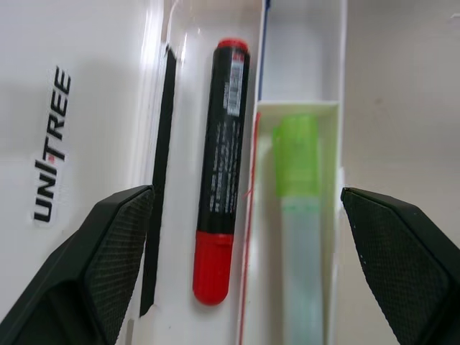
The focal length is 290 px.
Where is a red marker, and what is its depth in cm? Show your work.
Location: (222, 172)
Endpoints: (208, 305), (233, 38)
Apparent size = √((233 − 208)² + (305 − 38)²) = 268 px
Actual size ≈ 13.4 cm
Distance from the camera = focal length × actual size ÷ apparent size = 290 × 13.4 ÷ 268 = 14.5 cm
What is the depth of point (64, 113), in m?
0.103
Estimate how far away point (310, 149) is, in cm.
12.9
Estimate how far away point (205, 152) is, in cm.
14.3
